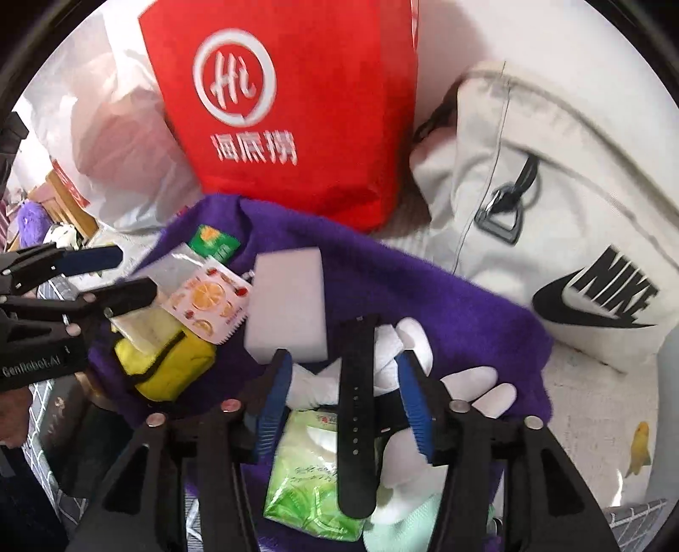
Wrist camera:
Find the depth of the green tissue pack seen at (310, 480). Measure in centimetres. I'd estimate 11.3 cm.
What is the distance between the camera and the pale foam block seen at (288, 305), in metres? Somewhere near 0.167 m.
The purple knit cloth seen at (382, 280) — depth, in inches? About 7.8 in.
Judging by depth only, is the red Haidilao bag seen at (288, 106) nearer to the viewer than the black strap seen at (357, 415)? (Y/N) N
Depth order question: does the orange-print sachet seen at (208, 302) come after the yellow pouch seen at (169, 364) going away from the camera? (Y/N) Y
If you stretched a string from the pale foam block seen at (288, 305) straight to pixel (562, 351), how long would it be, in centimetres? Approximately 23.3 cm.
